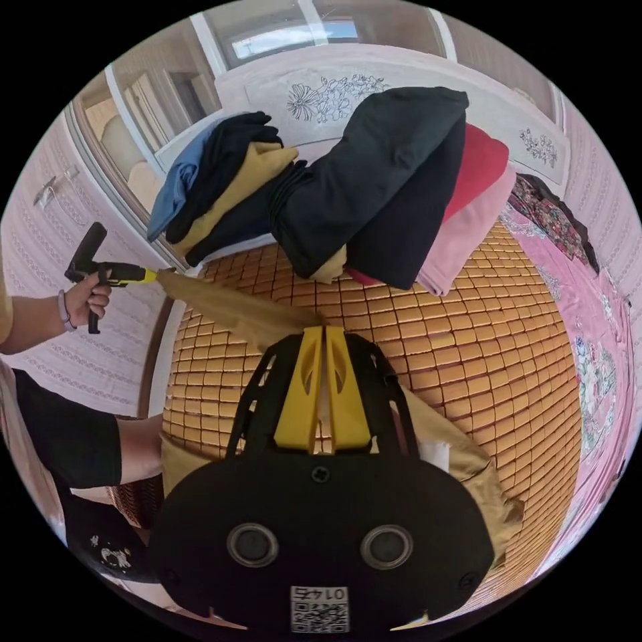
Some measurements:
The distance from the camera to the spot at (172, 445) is 0.218 metres.
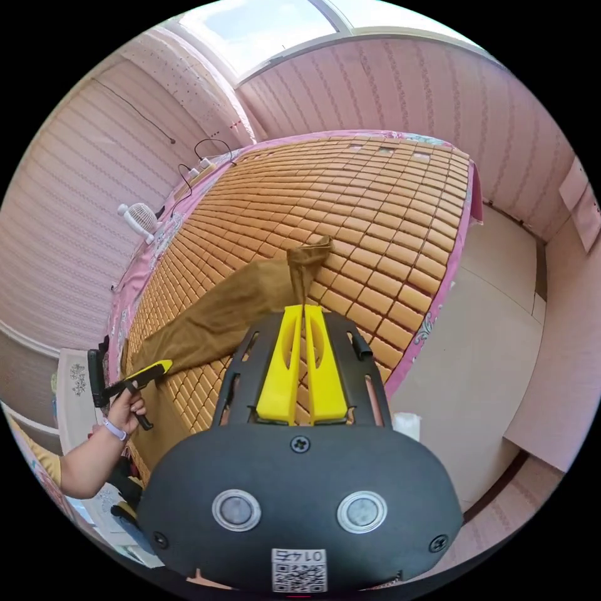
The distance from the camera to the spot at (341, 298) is 0.230 metres.
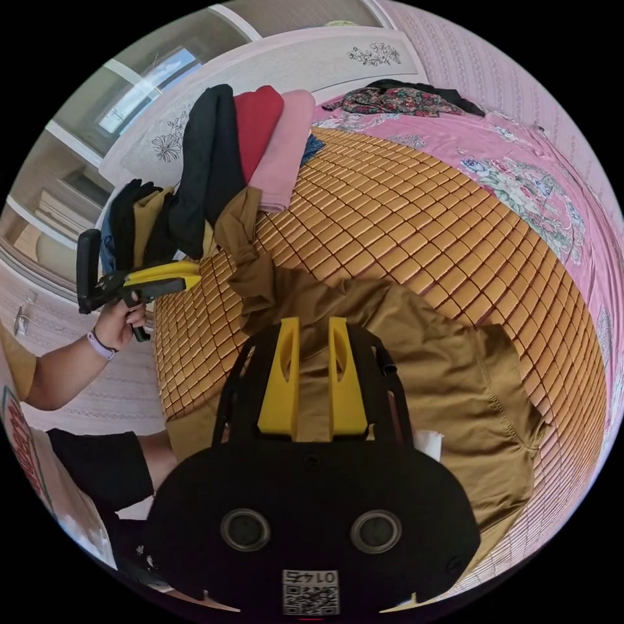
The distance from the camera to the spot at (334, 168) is 0.298 metres.
